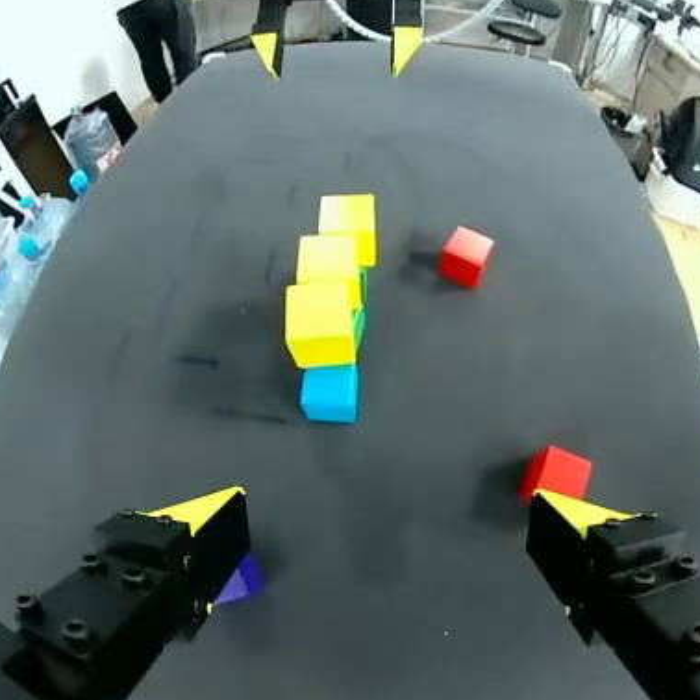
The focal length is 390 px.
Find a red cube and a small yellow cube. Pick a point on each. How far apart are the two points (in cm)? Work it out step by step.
Red cube: pixel (465, 252), depth: about 26.8 cm
Small yellow cube: pixel (325, 256), depth: about 19.0 cm
Gap in the image plane: about 9.0 cm
Depth gap = 26.8 - 19.0 = 7.8 cm
Total distance = sqrt(gap in the image plane^2 + depth gap^2) = sqrt(9.0^2 + 7.8^2) = 11.9 cm
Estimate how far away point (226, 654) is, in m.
0.17
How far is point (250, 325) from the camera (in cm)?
27.5
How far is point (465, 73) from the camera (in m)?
0.48
